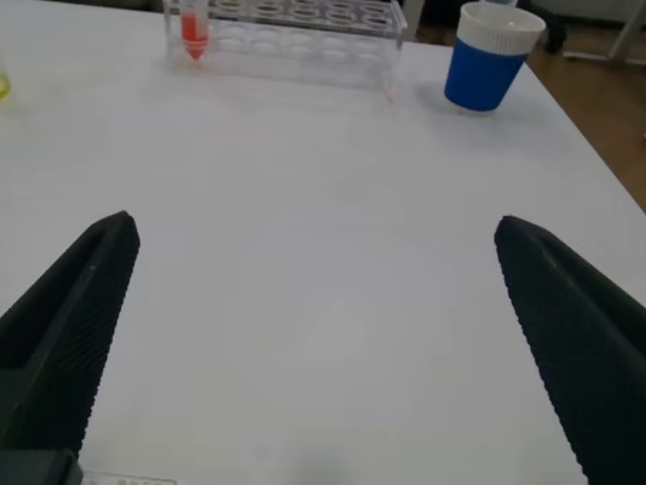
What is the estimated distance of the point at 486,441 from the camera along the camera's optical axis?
24.0cm

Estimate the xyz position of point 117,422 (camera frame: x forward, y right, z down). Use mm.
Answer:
(215, -100, 88)

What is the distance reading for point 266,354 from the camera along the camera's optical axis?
257 mm

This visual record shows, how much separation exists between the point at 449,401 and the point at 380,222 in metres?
0.144

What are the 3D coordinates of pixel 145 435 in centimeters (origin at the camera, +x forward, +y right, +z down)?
(21.3, -8.5, 9.2)

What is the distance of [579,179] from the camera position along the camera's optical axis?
1.437ft

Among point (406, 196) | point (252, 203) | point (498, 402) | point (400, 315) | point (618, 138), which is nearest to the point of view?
point (498, 402)

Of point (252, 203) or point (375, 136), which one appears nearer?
point (252, 203)

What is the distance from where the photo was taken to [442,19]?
9.933 ft

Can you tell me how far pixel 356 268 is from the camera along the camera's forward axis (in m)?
0.315

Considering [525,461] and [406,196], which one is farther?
[406,196]

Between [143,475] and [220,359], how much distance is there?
68mm

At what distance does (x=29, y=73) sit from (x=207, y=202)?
275 mm

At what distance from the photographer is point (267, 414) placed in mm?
231

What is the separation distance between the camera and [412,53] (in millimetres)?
607

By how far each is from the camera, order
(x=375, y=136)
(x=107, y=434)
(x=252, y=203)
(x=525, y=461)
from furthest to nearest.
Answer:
(x=375, y=136)
(x=252, y=203)
(x=525, y=461)
(x=107, y=434)

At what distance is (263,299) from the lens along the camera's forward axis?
0.929ft

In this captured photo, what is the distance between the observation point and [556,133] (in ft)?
1.634

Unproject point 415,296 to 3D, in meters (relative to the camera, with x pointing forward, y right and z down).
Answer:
(0.305, 0.059, 0.035)

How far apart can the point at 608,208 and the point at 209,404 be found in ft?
1.198

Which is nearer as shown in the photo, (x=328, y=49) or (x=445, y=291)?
(x=445, y=291)

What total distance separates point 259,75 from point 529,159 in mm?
287

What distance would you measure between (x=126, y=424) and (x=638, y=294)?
0.340 metres
